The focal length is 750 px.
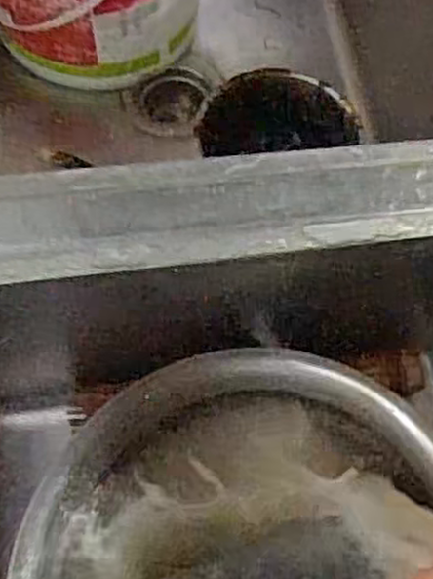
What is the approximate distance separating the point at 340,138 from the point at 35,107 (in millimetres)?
314

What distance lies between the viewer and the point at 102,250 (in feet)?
1.528

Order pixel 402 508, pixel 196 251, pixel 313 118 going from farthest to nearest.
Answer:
pixel 313 118, pixel 402 508, pixel 196 251

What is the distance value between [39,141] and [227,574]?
0.469m

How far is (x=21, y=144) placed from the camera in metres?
0.796

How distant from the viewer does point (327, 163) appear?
49.7 centimetres

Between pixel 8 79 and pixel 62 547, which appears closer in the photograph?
pixel 62 547

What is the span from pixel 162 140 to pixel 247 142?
0.119 meters

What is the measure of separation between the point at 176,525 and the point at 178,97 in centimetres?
46.1

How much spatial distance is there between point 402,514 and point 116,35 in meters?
0.496

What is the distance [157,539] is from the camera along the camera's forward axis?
0.570 metres

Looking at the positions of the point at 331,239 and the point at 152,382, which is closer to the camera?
the point at 331,239

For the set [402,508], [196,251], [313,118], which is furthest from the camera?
[313,118]

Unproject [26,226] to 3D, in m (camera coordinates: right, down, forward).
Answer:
(-0.114, -0.039, 0.471)

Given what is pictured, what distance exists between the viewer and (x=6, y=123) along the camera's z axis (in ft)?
2.570

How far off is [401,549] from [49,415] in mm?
314

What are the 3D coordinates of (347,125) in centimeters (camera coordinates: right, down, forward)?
(12.5, -15.7, 70.5)

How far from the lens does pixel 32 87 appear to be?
0.777 metres

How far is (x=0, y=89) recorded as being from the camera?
0.769 m

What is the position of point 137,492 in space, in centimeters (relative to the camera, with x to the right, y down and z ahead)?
(-5.5, 14.6, 56.6)

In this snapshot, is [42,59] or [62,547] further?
[42,59]

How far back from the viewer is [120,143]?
81.1 cm

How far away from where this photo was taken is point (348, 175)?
0.491 m
